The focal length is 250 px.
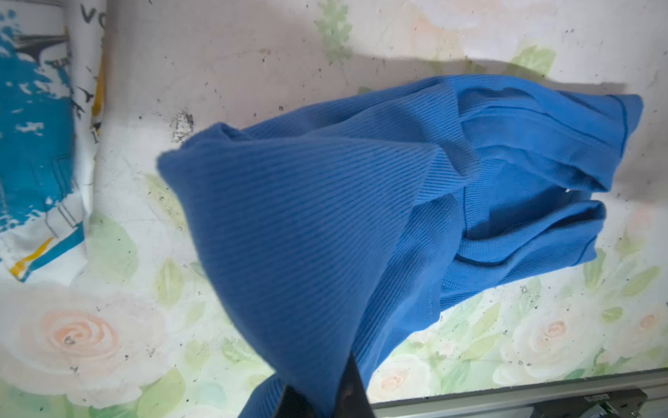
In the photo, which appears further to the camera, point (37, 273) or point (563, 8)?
point (563, 8)

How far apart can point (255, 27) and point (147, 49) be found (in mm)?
59

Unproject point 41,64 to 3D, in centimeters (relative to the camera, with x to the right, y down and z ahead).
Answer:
(-11.8, -5.4, 9.4)

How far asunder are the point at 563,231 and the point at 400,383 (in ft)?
0.666

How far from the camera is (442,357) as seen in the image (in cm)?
27.7

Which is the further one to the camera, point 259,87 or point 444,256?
point 444,256

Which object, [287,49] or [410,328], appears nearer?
[287,49]

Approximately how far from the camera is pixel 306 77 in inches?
5.99

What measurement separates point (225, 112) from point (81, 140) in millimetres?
69

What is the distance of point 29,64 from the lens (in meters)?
0.093

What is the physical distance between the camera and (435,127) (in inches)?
5.93

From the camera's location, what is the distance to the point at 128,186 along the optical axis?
15.0 cm

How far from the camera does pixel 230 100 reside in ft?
0.481

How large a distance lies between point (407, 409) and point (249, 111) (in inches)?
12.79

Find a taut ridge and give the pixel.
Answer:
[304,231]

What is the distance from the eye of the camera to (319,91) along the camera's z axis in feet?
0.514

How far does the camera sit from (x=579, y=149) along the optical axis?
0.640 feet

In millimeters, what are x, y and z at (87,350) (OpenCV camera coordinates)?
(-179, 96, 182)
